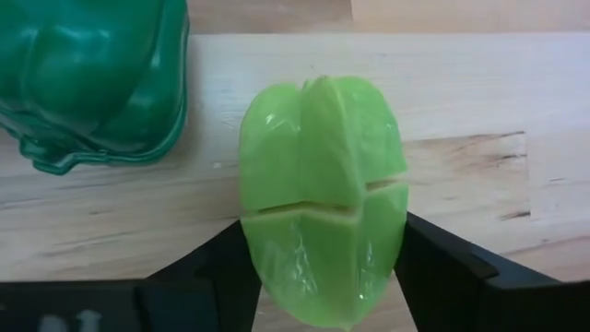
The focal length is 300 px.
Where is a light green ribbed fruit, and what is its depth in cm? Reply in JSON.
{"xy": [321, 199], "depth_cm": 7.5}
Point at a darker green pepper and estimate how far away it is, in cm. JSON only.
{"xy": [92, 78], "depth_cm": 6.2}
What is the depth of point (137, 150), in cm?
8.0
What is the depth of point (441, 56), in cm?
12.3
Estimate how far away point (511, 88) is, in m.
0.13
